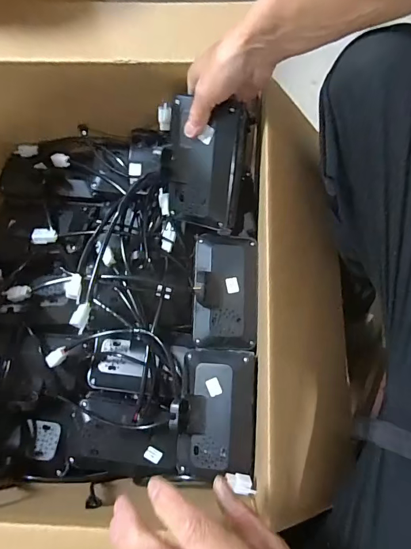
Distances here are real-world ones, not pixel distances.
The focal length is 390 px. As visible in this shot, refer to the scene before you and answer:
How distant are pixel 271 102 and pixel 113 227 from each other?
0.271 metres

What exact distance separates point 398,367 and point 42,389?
1.518 ft

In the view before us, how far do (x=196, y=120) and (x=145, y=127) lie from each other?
0.188 meters

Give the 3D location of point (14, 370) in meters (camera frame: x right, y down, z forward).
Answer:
(-0.260, 0.132, 0.535)

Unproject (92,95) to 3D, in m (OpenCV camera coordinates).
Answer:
(-0.157, -0.251, 0.570)

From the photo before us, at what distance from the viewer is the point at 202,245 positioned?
559 mm

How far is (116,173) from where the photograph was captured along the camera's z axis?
0.610 m

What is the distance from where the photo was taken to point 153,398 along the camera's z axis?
53.9 centimetres

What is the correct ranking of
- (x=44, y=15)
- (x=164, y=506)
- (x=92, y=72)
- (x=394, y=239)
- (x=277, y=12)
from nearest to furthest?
(x=164, y=506) < (x=277, y=12) < (x=394, y=239) < (x=92, y=72) < (x=44, y=15)

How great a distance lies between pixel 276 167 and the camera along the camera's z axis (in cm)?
55.3

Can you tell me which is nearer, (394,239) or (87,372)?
(394,239)

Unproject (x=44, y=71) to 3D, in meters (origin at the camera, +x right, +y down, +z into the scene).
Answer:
(-0.207, -0.261, 0.528)

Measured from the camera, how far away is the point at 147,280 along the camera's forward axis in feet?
1.788

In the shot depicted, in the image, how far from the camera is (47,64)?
1.700 feet

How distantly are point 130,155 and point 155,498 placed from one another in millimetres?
502

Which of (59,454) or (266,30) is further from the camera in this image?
(59,454)

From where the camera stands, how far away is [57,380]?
55.2 centimetres

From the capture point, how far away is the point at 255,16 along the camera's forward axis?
0.385 meters

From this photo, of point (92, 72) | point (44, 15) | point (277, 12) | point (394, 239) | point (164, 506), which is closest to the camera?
point (164, 506)

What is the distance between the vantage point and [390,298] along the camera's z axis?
1.469ft

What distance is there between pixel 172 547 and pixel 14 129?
0.616 m
